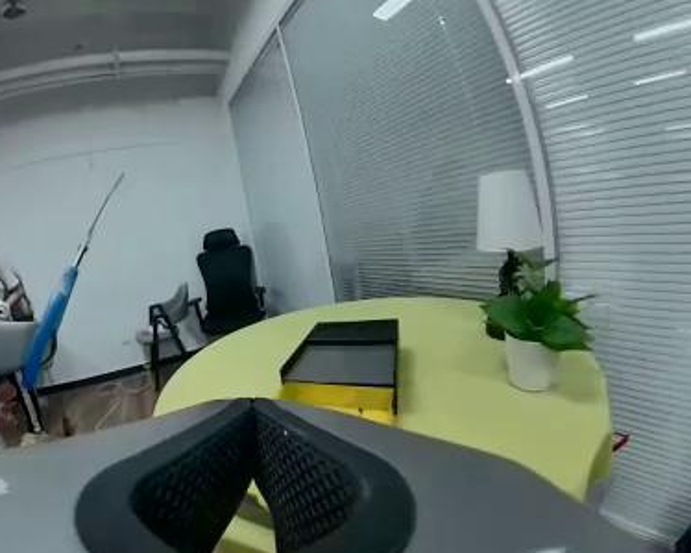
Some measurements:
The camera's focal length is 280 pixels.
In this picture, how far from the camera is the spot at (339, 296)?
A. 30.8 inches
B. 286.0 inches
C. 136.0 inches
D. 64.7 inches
D
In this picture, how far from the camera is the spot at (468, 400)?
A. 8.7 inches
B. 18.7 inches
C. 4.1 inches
B
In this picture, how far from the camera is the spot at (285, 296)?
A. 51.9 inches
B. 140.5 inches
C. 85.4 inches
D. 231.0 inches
C
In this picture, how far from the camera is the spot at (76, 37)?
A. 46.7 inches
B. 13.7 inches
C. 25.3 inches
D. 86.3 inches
A
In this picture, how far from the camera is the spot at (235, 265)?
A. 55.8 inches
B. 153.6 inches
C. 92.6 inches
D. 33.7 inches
C
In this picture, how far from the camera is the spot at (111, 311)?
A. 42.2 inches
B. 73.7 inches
B
